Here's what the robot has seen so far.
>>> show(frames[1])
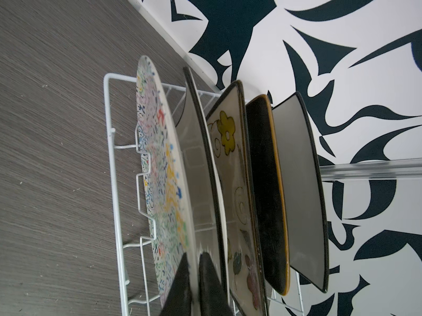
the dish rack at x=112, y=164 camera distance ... 0.17 meters
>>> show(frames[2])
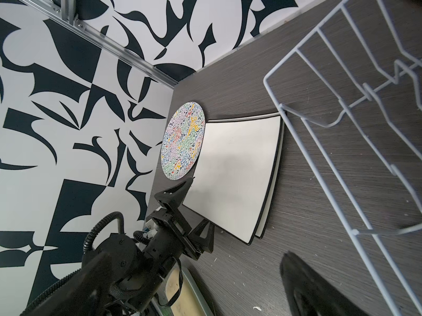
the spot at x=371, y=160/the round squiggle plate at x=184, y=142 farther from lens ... the round squiggle plate at x=184, y=142
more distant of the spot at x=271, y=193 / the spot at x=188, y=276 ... the spot at x=188, y=276
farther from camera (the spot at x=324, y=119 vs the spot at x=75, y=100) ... the spot at x=75, y=100
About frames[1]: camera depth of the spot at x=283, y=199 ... 0.18 meters
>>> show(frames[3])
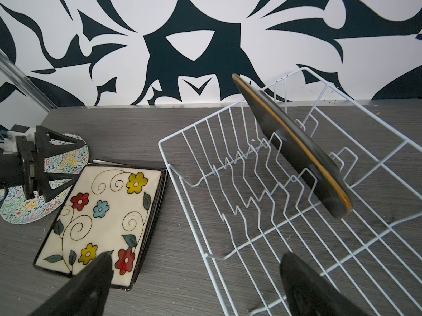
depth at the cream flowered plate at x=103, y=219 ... 0.34 meters
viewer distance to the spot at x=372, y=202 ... 0.34 meters
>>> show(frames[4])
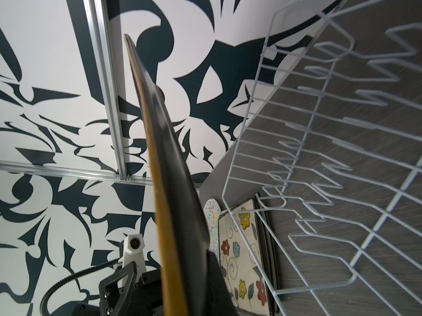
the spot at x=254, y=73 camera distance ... 0.46 meters
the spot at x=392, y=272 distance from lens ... 0.21 meters
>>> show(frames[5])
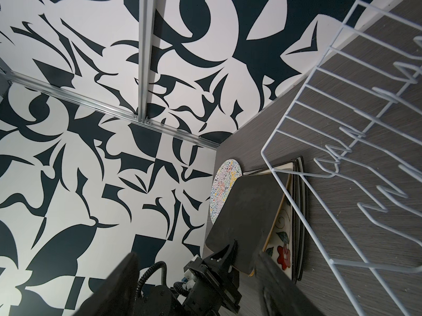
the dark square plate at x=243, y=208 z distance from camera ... 0.43 meters
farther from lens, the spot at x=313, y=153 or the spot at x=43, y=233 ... the spot at x=43, y=233
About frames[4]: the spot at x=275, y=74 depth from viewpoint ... 0.46 meters
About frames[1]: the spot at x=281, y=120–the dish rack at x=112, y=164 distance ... 0.22 meters
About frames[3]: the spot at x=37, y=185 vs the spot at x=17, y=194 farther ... the spot at x=17, y=194
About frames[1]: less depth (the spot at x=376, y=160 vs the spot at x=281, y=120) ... the spot at x=281, y=120
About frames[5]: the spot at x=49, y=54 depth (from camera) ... 0.55 meters
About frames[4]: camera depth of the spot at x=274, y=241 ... 0.39 meters
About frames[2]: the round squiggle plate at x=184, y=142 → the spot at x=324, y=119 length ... 0.39 meters
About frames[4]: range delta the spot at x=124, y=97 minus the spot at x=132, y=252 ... 0.17 meters
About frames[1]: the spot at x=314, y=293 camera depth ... 0.49 meters
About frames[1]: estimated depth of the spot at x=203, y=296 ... 0.06 meters
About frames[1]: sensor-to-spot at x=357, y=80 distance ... 0.36 meters
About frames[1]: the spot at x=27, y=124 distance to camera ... 0.21 meters
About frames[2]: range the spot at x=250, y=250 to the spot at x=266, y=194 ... 0.11 meters
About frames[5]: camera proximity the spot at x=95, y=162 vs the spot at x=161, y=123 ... the spot at x=95, y=162
